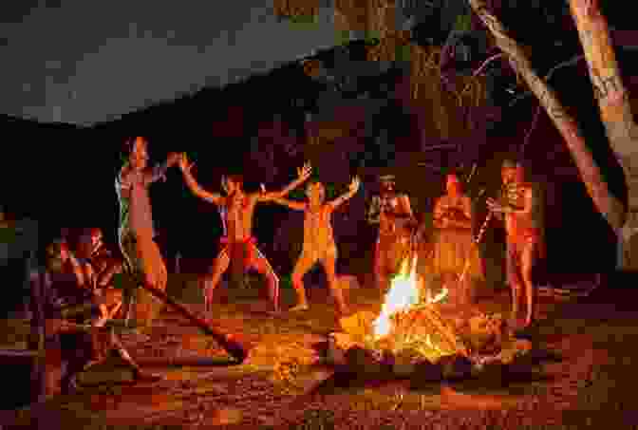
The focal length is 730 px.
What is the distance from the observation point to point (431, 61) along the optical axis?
12.6 metres

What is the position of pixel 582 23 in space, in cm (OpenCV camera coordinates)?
(404, -294, 1120)

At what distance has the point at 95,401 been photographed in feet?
21.0

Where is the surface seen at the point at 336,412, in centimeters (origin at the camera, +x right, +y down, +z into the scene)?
(15, 163, 604)

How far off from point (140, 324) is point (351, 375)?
3435 mm

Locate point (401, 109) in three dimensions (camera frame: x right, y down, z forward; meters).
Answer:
(1.90, -2.44, 16.94)

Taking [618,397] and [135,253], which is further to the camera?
[135,253]

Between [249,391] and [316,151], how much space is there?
997 centimetres

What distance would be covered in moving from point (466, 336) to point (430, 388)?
0.99 m

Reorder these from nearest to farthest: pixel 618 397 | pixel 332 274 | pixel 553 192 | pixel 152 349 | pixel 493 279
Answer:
pixel 618 397 < pixel 152 349 < pixel 332 274 < pixel 493 279 < pixel 553 192

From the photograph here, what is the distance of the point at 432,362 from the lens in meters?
6.77

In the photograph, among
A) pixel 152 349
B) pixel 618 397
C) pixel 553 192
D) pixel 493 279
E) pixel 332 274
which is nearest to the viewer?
pixel 618 397

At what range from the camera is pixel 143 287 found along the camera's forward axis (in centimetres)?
708

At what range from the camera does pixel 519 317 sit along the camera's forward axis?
364 inches

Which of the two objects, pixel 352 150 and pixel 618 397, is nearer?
pixel 618 397

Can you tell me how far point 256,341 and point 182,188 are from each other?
13.2m

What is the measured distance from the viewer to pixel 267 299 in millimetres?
11453

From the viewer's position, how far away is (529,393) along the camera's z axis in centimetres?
637

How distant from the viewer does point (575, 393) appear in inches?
251

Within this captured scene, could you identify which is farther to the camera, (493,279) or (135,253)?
(493,279)

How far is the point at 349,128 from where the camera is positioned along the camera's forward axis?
16.3m

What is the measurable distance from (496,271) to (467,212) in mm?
3074

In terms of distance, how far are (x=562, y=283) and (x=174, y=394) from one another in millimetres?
7630
